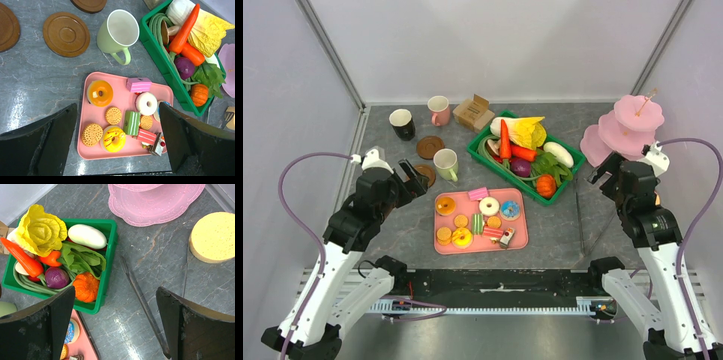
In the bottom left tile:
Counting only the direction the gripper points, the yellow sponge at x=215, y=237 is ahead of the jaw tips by 169 millimetres.
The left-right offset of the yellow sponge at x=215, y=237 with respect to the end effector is 215 millimetres right.
